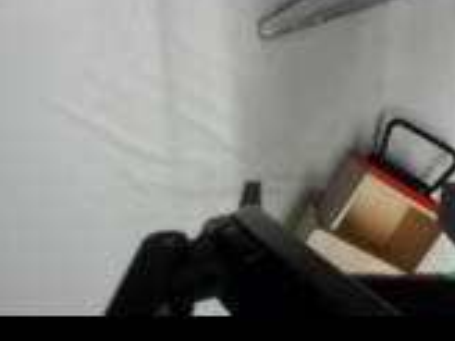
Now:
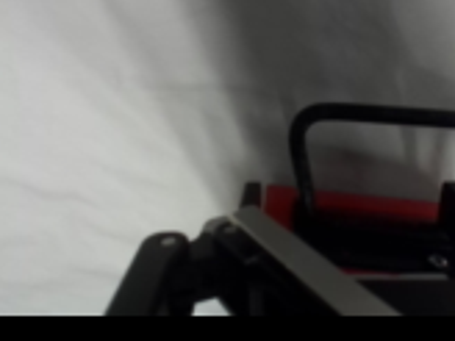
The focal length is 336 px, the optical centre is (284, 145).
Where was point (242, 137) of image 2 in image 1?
[323, 155]
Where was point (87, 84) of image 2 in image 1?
[274, 110]
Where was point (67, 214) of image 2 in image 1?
[227, 159]
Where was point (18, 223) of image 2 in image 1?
[201, 154]
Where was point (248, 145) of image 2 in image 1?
[323, 159]
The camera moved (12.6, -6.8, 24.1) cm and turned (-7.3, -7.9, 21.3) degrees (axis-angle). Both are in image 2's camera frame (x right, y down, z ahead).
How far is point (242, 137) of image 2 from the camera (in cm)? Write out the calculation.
In image 1: (323, 155)
Lens distortion: small
With the camera's turn undone = (323, 155) rotated by (7.3, 7.9, -21.3) degrees = (363, 89)
Parallax in x = 363 - 242 = 121 px
Pixels from centre = 363 - 284 = 79 px
Depth = (focal length · move right - pixels from centre · move ahead) / parallax = (336 · 12.6 - 79 · 24.1) / 121 = (4233.6 - 1903.9) / 121 = 2329.7 / 121 = 19.3 cm
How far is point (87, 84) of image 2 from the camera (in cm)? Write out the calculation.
In image 1: (274, 110)
Lens distortion: small
With the camera's turn undone = (274, 110) rotated by (7.3, 7.9, -21.3) degrees = (299, 64)
Parallax in x = 299 - 87 = 212 px
Pixels from centre = 299 - 284 = 15 px
Depth = (focal length · move right - pixels from centre · move ahead) / parallax = (336 · 12.6 - 15 · 24.1) / 212 = (4233.6 - 361.5) / 212 = 3872.1 / 212 = 18.3 cm
